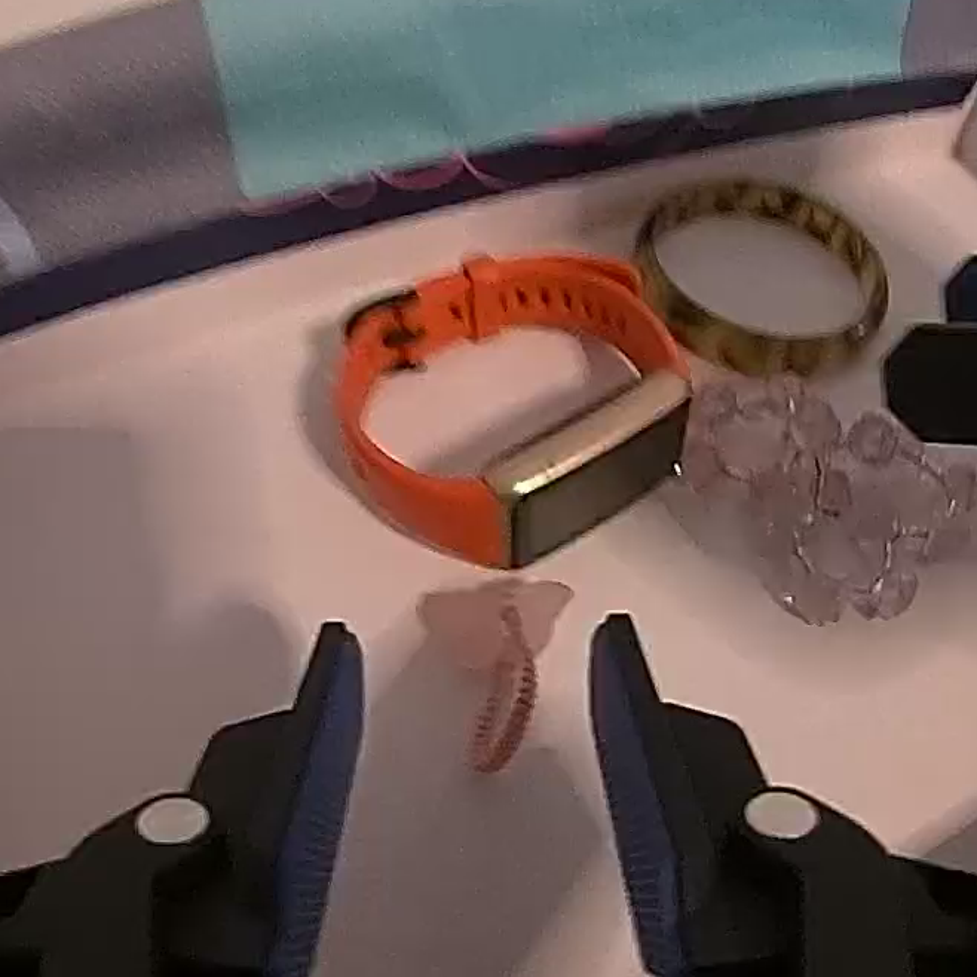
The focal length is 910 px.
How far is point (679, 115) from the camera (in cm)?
20.8
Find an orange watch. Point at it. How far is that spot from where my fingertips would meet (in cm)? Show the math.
Where the fingertips would meet: at (470, 652), depth ≈ 13.1 cm
Orange watch: at (582, 471), depth ≈ 15.1 cm
Forward = object depth - fingertip depth = 15.1 - 13.1 = 2.0 cm
Right of the fingertips ≈ 1.9 cm
Down from the fingertips ≈ -2.5 cm
Straight-line distance = √(forward² + right² + down²) = √(2.0² + 1.9² + (-2.5)²) = 3.7 cm
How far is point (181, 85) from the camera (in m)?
0.23
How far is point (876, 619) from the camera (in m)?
0.15
